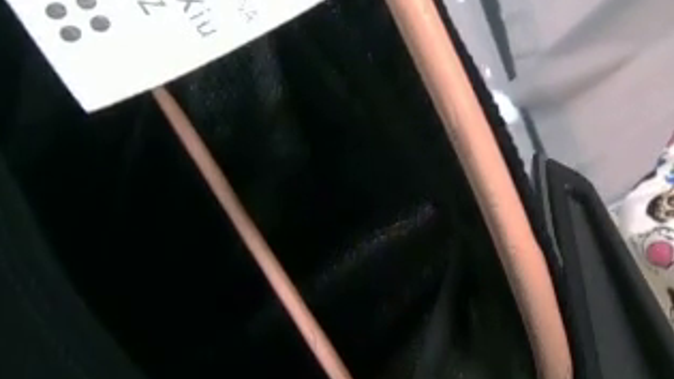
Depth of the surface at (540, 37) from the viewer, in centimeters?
about 166.6 centimeters
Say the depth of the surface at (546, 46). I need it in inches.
about 64.1 inches
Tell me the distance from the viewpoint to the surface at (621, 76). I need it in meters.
about 1.486 meters
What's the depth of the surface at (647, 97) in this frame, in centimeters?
about 142.3 centimeters
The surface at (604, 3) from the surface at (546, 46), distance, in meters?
about 0.188 meters
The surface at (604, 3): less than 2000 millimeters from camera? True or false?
true
